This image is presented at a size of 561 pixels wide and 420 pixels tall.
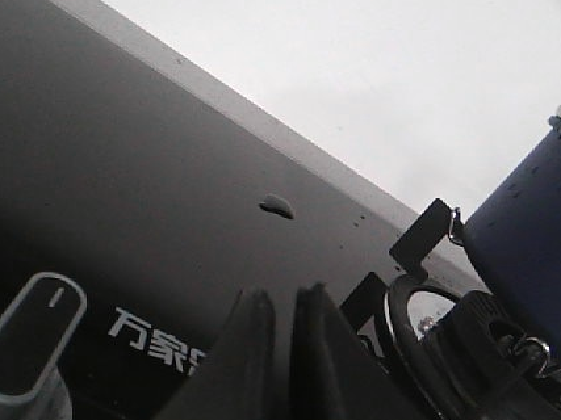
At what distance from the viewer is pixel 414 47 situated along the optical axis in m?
0.556

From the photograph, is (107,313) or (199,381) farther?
(107,313)

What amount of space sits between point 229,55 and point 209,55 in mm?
17

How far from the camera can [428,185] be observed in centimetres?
61.7

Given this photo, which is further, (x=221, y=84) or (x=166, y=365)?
(x=221, y=84)

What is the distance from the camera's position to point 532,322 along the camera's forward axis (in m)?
0.307

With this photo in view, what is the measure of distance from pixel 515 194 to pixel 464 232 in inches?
1.52

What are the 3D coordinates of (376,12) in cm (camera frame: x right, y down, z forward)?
(8.2, -16.9, 54.0)

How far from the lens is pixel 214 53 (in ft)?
1.806

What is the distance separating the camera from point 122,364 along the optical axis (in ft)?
0.726

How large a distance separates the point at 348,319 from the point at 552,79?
35.4 cm

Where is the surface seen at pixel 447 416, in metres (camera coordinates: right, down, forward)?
(0.080, 0.099, 0.324)

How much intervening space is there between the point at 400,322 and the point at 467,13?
30.6 cm

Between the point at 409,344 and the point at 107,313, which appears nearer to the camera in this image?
the point at 107,313

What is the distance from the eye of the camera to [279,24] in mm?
541

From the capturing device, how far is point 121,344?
22.8 centimetres

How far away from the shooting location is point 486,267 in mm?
335

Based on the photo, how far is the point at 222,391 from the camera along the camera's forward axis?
0.264ft

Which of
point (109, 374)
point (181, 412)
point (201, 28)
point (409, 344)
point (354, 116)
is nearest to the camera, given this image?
point (181, 412)

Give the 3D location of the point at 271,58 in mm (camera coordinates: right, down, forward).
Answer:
(-8, -132, 555)

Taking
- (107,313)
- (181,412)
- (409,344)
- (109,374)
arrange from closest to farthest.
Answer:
(181,412) → (109,374) → (107,313) → (409,344)

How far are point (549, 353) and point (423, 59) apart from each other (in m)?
0.326
